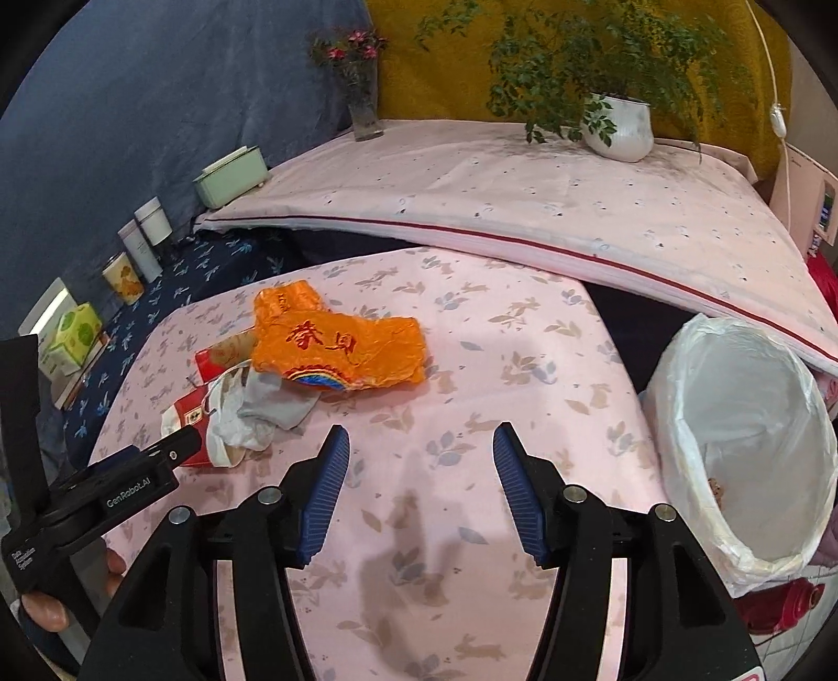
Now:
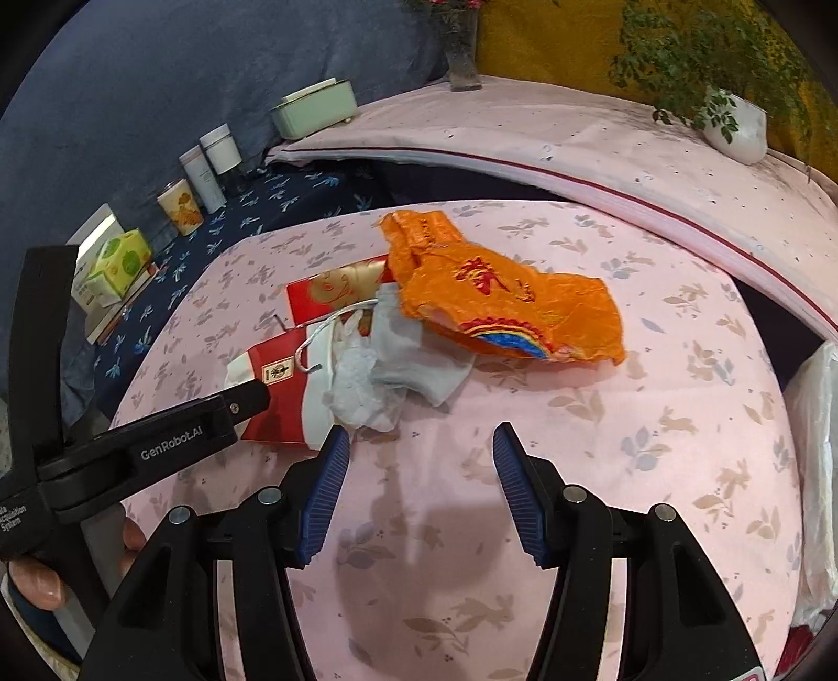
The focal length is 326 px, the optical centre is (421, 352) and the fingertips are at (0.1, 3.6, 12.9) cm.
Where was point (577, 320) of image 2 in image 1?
[382, 355]
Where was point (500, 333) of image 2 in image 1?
[309, 376]
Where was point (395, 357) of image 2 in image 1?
[260, 399]
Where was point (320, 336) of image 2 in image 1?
[215, 389]
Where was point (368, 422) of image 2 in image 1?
[241, 444]
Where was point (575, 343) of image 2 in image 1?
[371, 374]
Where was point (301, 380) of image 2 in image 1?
[206, 420]
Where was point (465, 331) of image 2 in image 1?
[287, 377]
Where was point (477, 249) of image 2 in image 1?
[309, 313]
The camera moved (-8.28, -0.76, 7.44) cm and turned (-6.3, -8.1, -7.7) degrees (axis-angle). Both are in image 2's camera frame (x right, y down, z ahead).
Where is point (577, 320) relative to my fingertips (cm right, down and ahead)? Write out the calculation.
In image 1: (382, 355)
Lens distortion: too large to triangulate
Depth ~ 17.4 cm
Right of the camera ~ 9.2 cm
Down from the camera ~ -1.9 cm
From the fingertips = (right, down, depth) - fingertips = (9.2, -1.9, 17.4) - (0.1, 3.6, 12.9) = (9.1, -5.5, 4.5) cm
Would the fingertips close on that exact spot? no
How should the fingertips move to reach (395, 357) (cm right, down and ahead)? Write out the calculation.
In image 1: (260, 399)
Lens distortion: too large to triangulate
Depth ~ 17.8 cm
Right of the camera = (x - centre x) * depth / focal length = (395 - 421) * 17.8 / 326 = -1.4 cm
Down from the camera = (y - centre y) * depth / focal length = (357 - 352) * 17.8 / 326 = 0.3 cm
From the fingertips = (right, down, depth) - fingertips = (-1.4, 0.3, 17.8) - (0.1, 3.6, 12.9) = (-1.5, -3.3, 4.9) cm
Would the fingertips close on that exact spot? no
